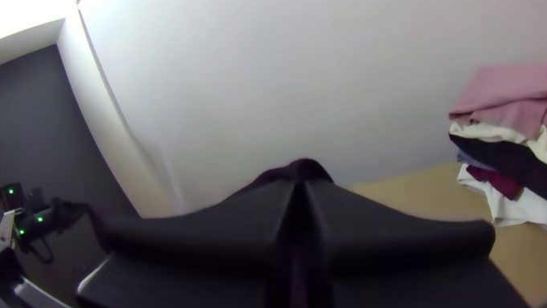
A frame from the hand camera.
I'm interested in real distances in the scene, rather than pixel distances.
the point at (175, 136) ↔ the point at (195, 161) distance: 136mm
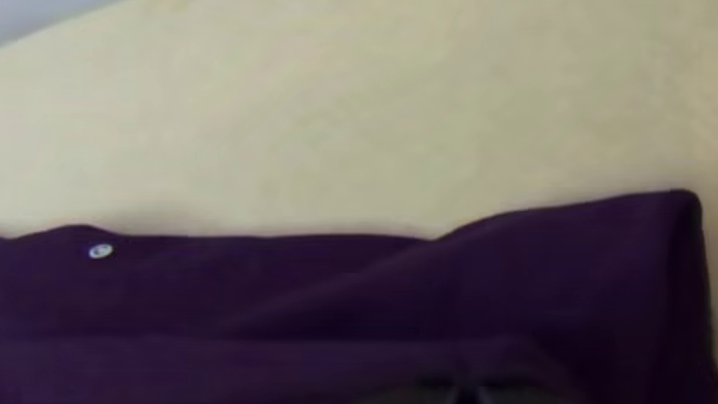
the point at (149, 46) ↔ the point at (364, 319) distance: 206mm
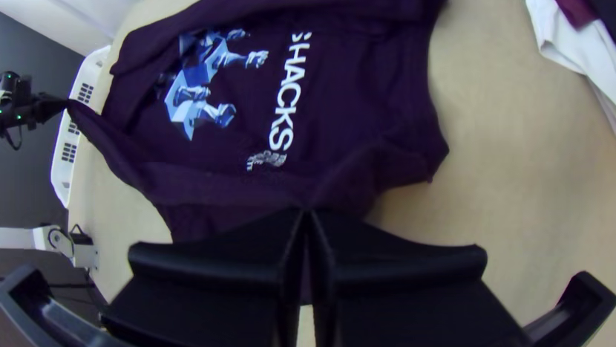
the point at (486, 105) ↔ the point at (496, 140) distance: 32mm
